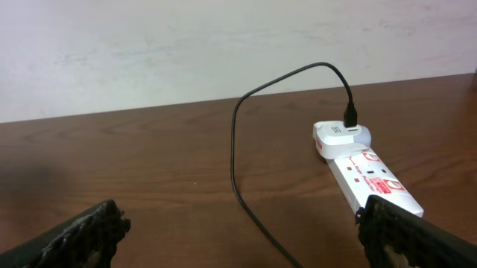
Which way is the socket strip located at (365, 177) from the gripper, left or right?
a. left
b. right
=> b
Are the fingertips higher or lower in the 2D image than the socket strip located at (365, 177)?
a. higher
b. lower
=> b
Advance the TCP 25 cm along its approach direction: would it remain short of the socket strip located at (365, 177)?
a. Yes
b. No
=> b
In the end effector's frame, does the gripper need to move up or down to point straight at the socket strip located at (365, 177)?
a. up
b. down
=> b
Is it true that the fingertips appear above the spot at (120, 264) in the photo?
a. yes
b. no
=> a
